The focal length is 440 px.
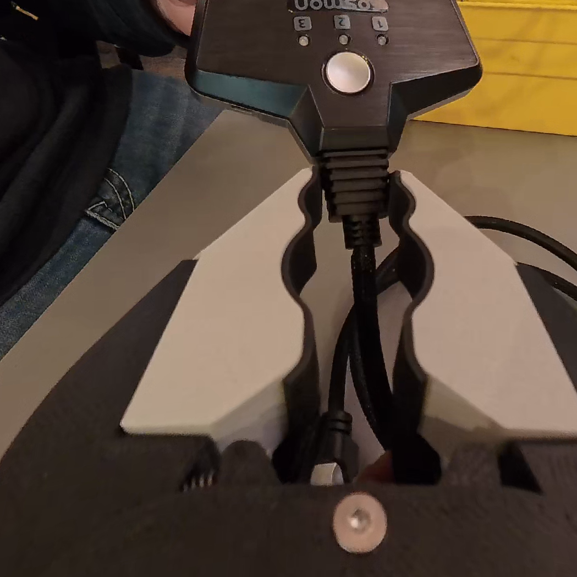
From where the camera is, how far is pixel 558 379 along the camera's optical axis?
0.067m

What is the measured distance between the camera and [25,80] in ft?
1.119

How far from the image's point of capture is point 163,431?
0.070 m

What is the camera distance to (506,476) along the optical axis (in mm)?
65

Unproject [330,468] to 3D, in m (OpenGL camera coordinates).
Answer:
(0.015, -0.054, -0.146)

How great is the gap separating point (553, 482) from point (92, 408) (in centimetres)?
6.5

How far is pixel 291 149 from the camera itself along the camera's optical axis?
0.352 metres

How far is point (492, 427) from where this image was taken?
6.4 centimetres

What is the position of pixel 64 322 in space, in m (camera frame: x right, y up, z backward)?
(-0.115, -0.015, -0.267)

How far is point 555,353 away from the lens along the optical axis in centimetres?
7.1

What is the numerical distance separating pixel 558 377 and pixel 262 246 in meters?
0.063

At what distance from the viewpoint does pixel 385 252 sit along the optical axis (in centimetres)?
26.7

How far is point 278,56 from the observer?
12.9 centimetres

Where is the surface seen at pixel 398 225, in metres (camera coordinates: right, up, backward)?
(0.032, 0.018, -0.121)
